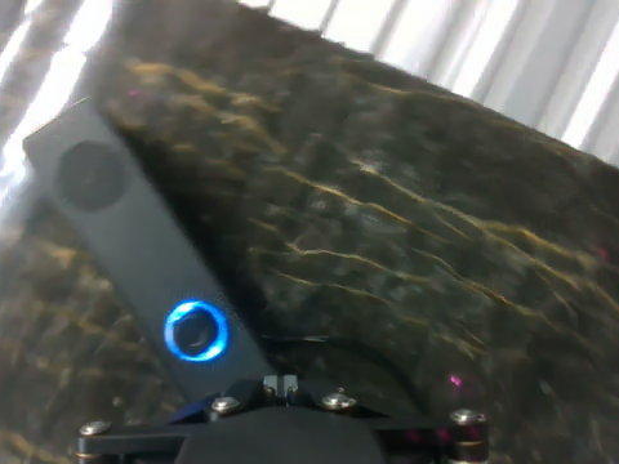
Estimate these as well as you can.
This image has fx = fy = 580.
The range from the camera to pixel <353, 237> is 16 inches.
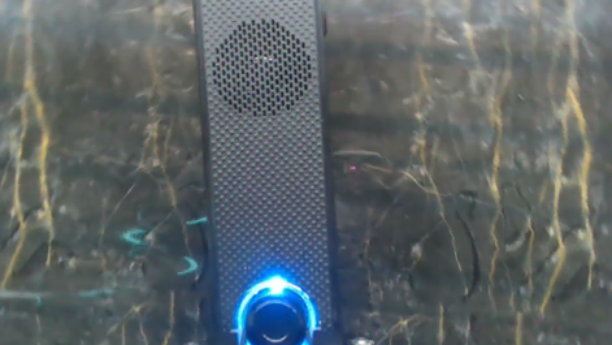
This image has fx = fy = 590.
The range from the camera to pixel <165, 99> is 13 inches.
